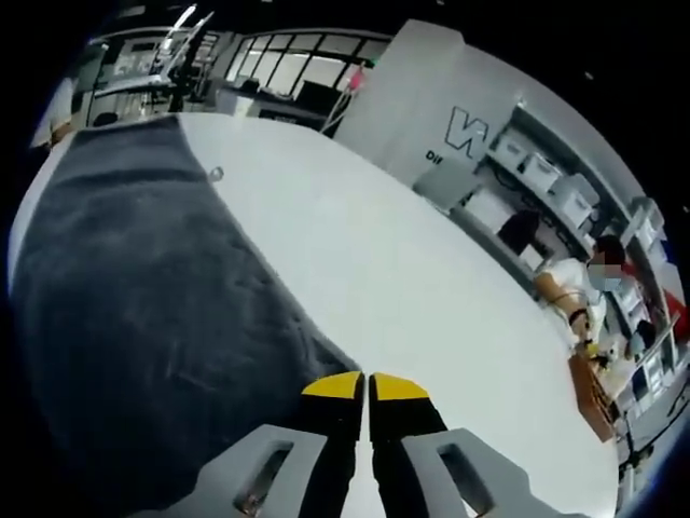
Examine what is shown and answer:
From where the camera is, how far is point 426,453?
4.5 cm

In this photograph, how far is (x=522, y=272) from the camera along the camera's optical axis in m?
1.588

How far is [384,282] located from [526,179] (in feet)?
5.942

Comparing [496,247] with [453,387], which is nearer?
[453,387]

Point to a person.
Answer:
(571, 286)

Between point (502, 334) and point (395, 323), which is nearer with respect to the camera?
point (395, 323)

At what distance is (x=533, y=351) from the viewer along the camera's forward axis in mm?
377

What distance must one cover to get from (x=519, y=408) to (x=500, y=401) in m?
0.054

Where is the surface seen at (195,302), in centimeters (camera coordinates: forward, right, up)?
(14.4, -12.4, -2.6)

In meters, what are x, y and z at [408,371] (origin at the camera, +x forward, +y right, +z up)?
(0.201, 0.049, -0.098)

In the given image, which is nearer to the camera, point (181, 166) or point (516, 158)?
point (181, 166)

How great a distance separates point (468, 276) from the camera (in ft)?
1.525

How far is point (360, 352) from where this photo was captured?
7.65 inches

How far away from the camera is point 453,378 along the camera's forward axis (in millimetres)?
219

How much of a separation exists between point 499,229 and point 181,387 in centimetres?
226.4

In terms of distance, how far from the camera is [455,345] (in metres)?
0.265

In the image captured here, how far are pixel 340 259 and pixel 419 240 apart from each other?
25.1 centimetres

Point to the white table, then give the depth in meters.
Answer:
[410, 270], 0.351 meters

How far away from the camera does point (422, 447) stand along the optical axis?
4.8 centimetres
